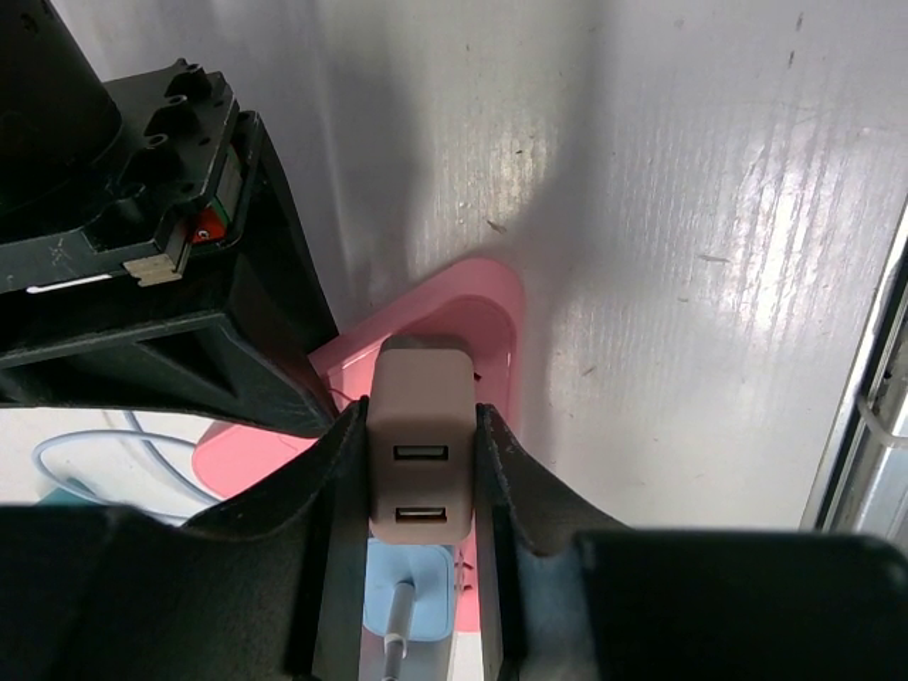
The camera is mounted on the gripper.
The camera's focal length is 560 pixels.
Operator: side-to-side offset of the beige plug @ (x=420, y=422) from fingertips
Answer in centimetres.
Robot: 0.1cm to the left
Operator: gripper has to go left to reach the pink socket block @ (x=471, y=301)? (yes/no)
Robot: no
Operator: Ignoring left-right and up-down, how far ahead of the fingers along the gripper's axis is the pink socket block @ (x=471, y=301)? Answer in centimetres.
Robot: about 3.0cm
